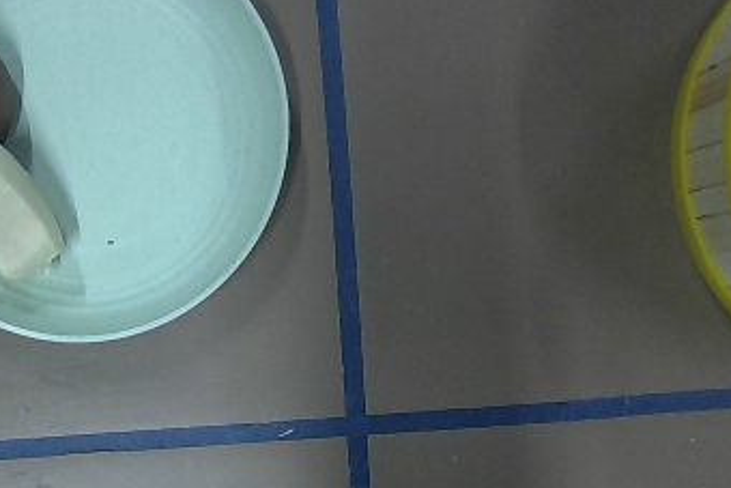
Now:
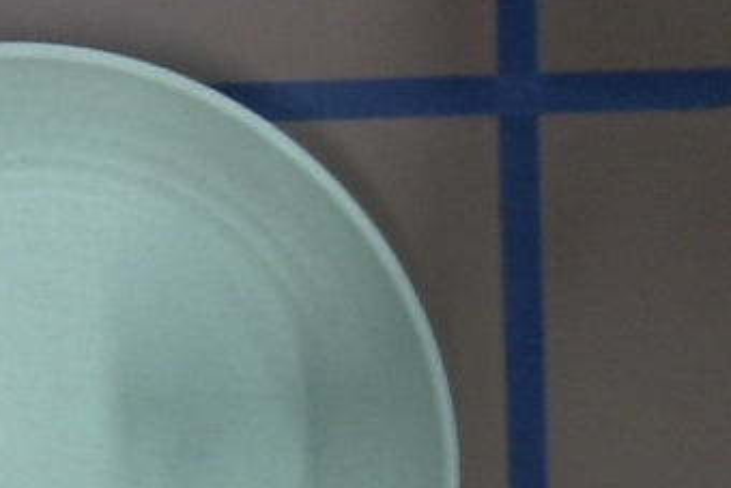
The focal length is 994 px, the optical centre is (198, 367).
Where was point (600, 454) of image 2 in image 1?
[375, 116]
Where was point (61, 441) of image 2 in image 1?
[94, 125]
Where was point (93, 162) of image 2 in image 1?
out of view
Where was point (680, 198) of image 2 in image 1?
out of view
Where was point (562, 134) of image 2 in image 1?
out of view
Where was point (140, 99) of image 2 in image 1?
out of view
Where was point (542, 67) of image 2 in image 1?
out of view
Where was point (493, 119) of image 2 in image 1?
out of view
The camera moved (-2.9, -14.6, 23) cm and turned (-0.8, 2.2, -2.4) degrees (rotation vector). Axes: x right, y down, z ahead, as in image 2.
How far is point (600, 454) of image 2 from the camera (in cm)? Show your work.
Match in image 1: (375, 116)
Lens distortion: small
Without the rotation = (375, 116) rotated by (0.8, -2.2, 2.4) degrees = (347, 110)
Parallax in y = 110 - 454 = -344 px
Pixels from centre = 110 - 367 = -257 px
Depth = (focal length * move down - pixels from centre * move ahead) / parallax = (994 * (-14.6) - (-257) * 23) / (-344) = (-14512.4 - (-5911)) / (-344) = -8601.4 / (-344) = 25.0 cm
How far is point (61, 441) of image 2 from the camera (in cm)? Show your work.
Match in image 1: (94, 125)
Lens distortion: small
Without the rotation = (94, 125) rotated by (0.8, -2.2, 2.4) degrees = (65, 104)
Parallax in y = 104 - 441 = -337 px
Pixels from centre = 104 - 367 = -263 px
Depth = (focal length * move down - pixels from centre * move ahead) / parallax = (994 * (-14.6) - (-263) * 23) / (-337) = (-14512.4 - (-6049)) / (-337) = -8463.4 / (-337) = 25.1 cm
